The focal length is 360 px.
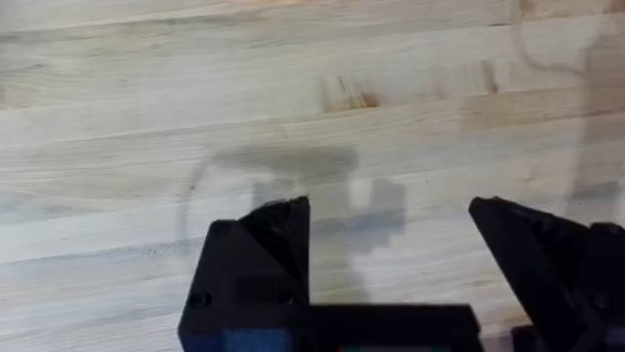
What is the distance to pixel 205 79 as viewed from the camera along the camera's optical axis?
45.0cm

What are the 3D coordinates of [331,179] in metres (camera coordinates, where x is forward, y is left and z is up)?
(0.463, -0.029, 0.000)

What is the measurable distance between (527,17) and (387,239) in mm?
354

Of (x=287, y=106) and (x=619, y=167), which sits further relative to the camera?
(x=619, y=167)

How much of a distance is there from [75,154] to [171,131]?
0.391 ft

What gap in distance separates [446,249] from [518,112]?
0.21 m

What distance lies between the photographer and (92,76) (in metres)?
0.44

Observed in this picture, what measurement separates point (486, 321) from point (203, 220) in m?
0.40

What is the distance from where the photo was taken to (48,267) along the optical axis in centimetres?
43.9

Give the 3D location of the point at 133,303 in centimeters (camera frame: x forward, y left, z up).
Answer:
(44.7, 22.2, -15.6)

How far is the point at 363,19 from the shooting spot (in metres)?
0.46

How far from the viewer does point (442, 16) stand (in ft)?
1.54

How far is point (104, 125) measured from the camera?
442 millimetres

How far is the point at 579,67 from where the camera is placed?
0.49 meters

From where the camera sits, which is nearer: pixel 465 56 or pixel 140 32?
pixel 140 32

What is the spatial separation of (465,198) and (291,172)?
23.5 cm

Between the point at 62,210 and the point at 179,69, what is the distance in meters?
0.23

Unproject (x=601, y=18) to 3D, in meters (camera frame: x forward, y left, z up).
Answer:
(0.487, -0.399, 0.221)

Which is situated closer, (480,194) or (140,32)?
(140,32)

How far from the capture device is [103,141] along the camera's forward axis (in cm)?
44.2

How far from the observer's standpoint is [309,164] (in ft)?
1.51
